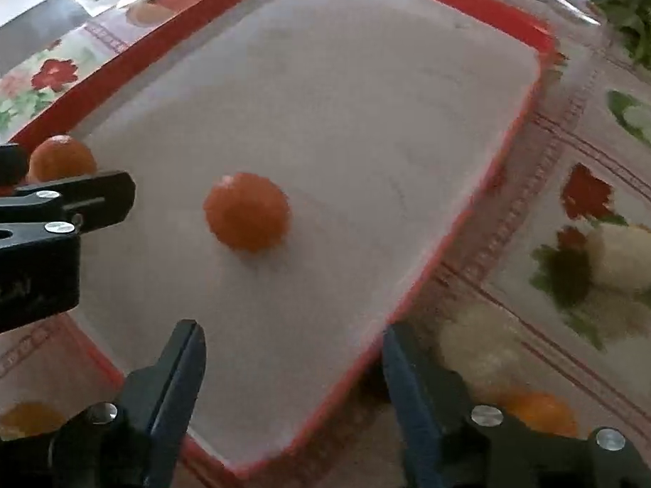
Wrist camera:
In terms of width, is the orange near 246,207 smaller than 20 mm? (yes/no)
No.
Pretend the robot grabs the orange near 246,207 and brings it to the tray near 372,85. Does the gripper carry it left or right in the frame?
Right.
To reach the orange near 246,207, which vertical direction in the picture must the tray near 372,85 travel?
Down.
